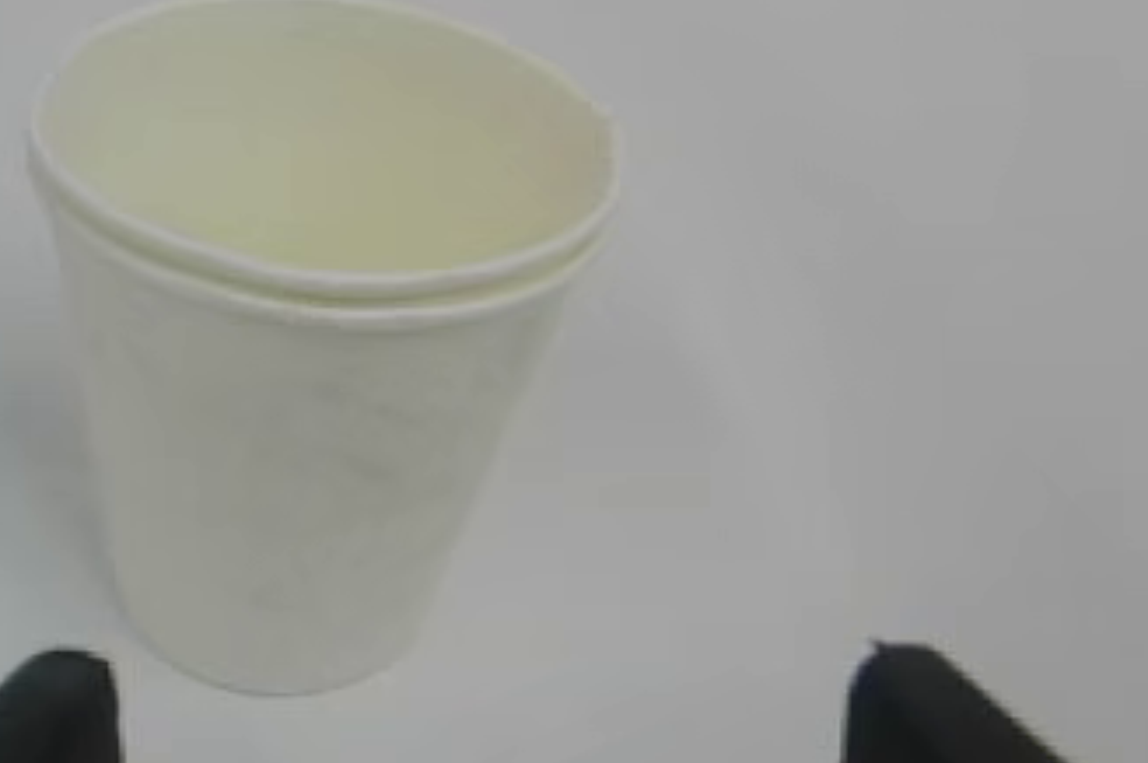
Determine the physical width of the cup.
66 mm
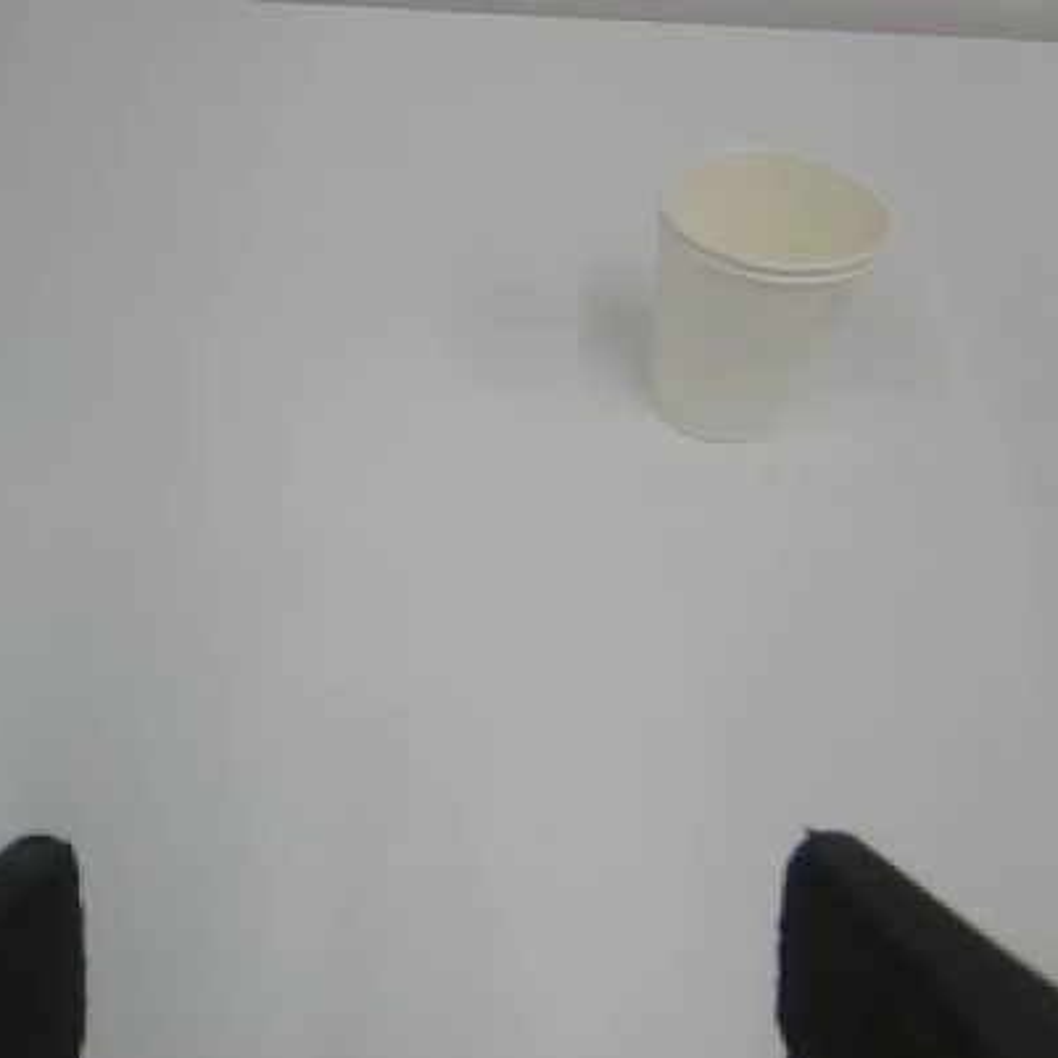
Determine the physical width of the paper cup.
64 mm
